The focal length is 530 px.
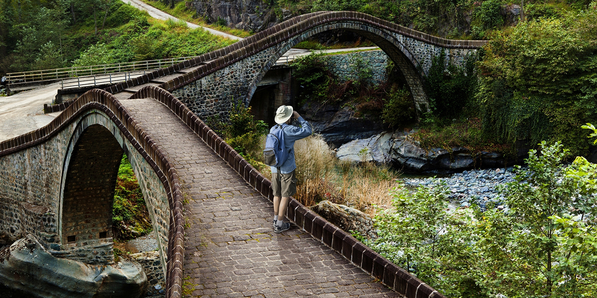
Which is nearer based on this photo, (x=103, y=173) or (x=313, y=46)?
(x=103, y=173)

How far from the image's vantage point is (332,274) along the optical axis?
6.73 metres

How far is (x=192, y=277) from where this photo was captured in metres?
6.58

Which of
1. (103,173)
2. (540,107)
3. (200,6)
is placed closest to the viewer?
(103,173)

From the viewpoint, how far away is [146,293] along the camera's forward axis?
1595 cm

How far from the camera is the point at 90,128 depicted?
13.3 metres

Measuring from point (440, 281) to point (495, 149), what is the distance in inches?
576

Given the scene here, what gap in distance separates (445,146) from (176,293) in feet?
58.5

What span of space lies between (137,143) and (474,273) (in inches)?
260

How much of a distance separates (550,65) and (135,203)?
49.1 ft

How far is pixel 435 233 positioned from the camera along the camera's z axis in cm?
775

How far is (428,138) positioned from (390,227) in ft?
49.2

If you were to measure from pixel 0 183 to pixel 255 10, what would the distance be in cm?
2333

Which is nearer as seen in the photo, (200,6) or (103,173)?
(103,173)

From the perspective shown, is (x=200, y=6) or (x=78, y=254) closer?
(x=78, y=254)

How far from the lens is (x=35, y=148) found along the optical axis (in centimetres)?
1559

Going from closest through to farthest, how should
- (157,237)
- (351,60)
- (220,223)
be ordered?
(220,223) → (157,237) → (351,60)

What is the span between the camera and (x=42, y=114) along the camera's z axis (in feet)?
67.2

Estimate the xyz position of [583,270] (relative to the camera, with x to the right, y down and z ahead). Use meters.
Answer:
(2.99, 1.27, 5.57)

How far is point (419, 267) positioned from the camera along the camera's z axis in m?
7.95

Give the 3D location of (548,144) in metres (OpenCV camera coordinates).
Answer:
(9.17, -0.16, 19.50)

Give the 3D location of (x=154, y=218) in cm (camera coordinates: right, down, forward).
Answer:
(-263, 127, 974)

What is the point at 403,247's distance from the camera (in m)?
8.12
